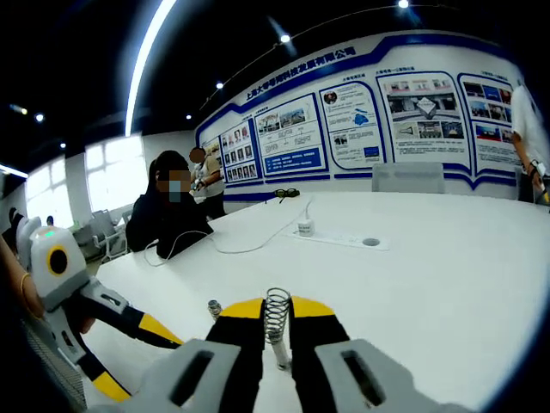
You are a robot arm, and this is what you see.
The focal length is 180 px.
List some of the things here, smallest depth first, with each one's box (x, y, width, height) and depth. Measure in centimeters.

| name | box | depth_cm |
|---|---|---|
| small metal cylinder | [272, 339, 19, 32] | 13.2 |
| small metal cylinder | [208, 299, 15, 21] | 17.3 |
| white power strip | [285, 230, 104, 20] | 36.9 |
| white charger plug | [298, 200, 17, 37] | 45.0 |
| gray office chair | [372, 163, 73, 31] | 74.3 |
| black eyeglasses | [274, 188, 26, 16] | 107.3 |

